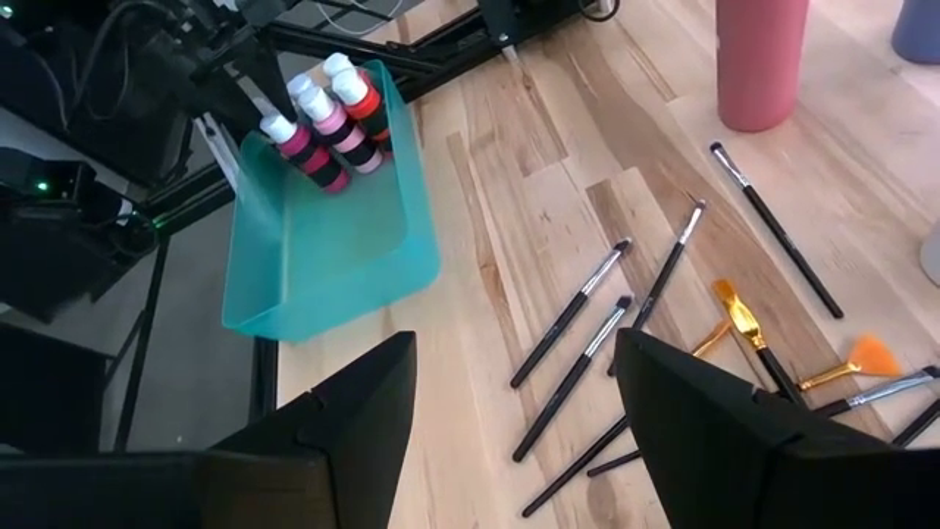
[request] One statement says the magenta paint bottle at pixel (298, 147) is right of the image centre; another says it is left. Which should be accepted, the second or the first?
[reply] the second
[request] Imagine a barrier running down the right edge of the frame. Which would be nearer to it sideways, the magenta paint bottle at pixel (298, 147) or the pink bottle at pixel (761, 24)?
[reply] the pink bottle
